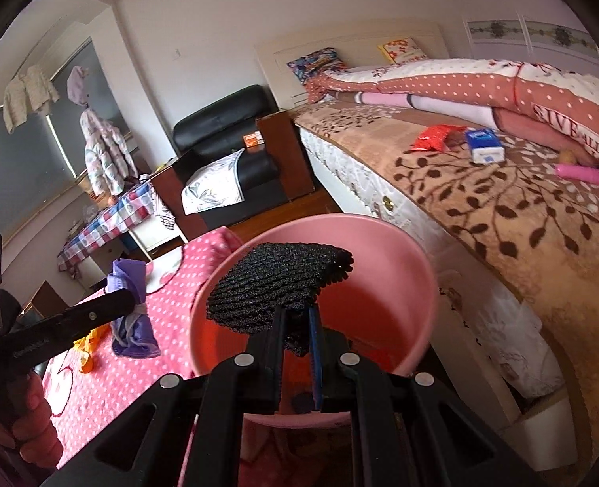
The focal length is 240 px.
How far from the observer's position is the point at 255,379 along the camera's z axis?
0.07m

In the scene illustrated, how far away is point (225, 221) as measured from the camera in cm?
147.8

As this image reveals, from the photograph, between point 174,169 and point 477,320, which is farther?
point 174,169

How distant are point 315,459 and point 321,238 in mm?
307

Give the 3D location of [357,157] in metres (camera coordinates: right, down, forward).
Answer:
(0.136, -0.203, 0.539)

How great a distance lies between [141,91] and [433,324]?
2261mm

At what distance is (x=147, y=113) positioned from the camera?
150.7cm

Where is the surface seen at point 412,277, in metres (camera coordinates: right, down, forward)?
(0.104, 0.031, 0.206)

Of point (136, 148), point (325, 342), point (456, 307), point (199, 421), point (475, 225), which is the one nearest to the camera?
point (199, 421)

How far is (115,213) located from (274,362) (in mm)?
1764

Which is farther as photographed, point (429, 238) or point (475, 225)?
point (429, 238)

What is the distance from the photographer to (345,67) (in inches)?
54.94

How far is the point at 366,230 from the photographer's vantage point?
9.91 inches

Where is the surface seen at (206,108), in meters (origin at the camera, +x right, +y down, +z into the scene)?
(-0.731, -1.076, 1.618)

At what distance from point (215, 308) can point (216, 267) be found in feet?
0.57

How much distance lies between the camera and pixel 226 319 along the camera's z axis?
0.514ft

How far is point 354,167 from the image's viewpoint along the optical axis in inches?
25.04

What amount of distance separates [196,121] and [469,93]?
182.2 cm

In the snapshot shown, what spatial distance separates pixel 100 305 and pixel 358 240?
9.86 inches

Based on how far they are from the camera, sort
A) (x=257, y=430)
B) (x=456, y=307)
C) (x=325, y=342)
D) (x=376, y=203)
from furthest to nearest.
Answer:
(x=376, y=203) > (x=456, y=307) > (x=257, y=430) > (x=325, y=342)

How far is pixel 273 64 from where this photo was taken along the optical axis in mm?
1476

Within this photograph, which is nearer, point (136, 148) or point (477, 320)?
point (477, 320)

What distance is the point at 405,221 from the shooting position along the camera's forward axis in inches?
17.47
